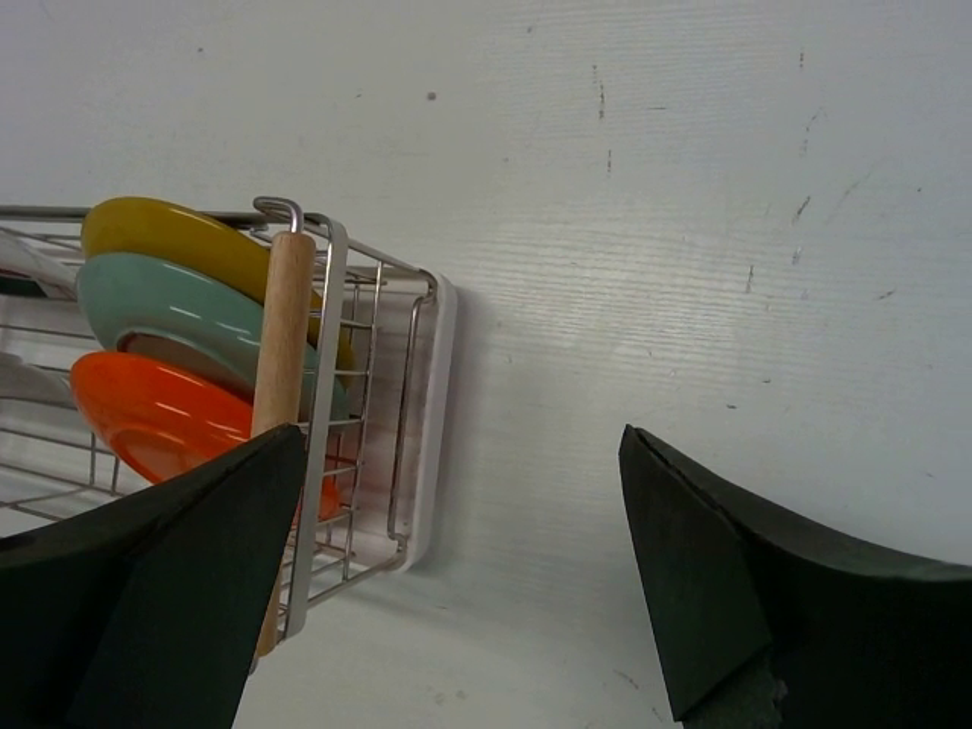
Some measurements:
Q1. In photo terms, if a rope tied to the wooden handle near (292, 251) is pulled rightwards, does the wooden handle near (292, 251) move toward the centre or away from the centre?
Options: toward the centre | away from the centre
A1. toward the centre

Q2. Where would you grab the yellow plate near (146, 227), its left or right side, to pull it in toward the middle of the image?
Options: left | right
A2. right

